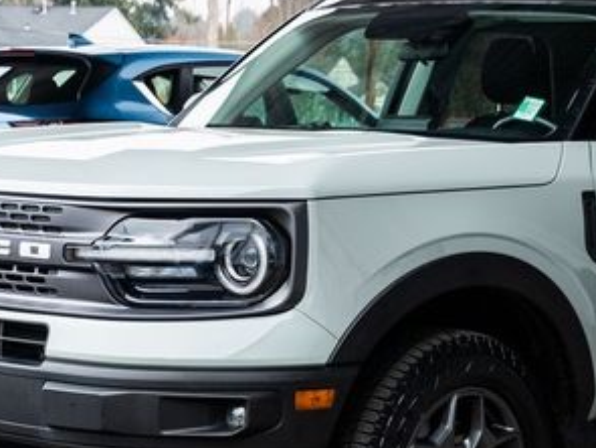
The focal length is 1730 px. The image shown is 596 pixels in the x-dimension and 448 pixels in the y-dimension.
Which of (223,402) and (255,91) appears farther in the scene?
(255,91)

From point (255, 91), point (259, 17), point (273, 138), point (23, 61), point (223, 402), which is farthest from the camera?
point (259, 17)

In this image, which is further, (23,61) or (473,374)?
(23,61)

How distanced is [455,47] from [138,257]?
1539mm

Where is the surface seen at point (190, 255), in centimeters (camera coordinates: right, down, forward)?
(-25, 7, 405)

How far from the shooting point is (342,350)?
4081 millimetres

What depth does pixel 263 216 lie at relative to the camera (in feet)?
13.3

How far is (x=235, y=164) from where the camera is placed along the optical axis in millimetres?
4200

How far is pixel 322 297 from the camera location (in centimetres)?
406

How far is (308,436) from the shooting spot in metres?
4.04

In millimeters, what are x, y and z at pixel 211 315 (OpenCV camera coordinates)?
(-201, 213, 4034)

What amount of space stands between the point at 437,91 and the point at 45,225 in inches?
55.6

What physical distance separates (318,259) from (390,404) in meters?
0.42

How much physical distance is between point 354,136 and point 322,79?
2.69 ft

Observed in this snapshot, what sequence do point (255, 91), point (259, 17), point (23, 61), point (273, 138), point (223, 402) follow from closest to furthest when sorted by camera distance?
1. point (223, 402)
2. point (273, 138)
3. point (255, 91)
4. point (23, 61)
5. point (259, 17)

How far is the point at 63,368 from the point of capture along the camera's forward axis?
13.5 feet

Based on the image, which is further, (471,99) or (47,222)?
(471,99)

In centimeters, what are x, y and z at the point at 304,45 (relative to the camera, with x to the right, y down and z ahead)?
(2, -59, 574)

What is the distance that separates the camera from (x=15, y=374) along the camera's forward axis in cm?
419

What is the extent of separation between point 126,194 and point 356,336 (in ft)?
2.09

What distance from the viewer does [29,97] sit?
1100 cm

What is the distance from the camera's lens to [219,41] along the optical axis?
43068mm

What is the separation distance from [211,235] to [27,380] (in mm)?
567
